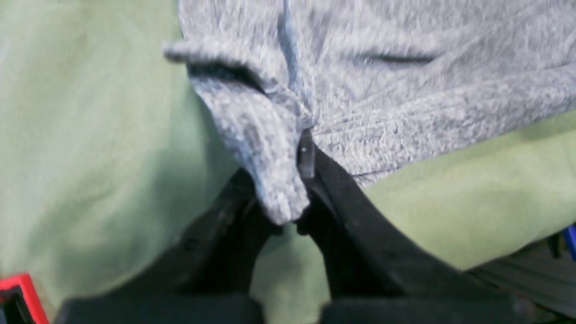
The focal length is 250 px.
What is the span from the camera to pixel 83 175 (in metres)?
0.153

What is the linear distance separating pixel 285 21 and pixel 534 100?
0.180m

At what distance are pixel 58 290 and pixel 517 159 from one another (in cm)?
33.2

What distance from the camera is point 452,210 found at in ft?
0.580

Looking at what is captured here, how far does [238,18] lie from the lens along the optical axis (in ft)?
0.505

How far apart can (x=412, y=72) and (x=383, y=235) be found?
0.477 feet

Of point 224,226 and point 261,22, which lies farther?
point 261,22

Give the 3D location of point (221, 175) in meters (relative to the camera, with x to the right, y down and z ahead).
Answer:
(-0.047, 0.007, 0.160)

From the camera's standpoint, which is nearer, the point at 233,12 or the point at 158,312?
the point at 158,312

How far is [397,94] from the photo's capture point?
16.3cm

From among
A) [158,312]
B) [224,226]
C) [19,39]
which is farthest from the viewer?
[19,39]

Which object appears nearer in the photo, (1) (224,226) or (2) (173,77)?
(1) (224,226)

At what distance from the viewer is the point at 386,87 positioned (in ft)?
0.539

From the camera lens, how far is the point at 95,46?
0.507 ft

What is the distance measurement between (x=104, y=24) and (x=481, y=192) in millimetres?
285

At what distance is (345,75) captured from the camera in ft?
0.521

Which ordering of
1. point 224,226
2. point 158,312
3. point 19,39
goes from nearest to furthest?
point 158,312 < point 224,226 < point 19,39

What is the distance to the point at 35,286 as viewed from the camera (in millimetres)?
146

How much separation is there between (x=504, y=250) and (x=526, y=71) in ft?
0.447

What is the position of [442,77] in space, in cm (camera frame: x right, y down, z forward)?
(10.4, -6.1, 17.0)

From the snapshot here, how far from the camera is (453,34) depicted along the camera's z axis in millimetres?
173

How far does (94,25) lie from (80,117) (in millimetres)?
60

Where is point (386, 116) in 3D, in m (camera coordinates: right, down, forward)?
(0.059, -0.030, 0.155)
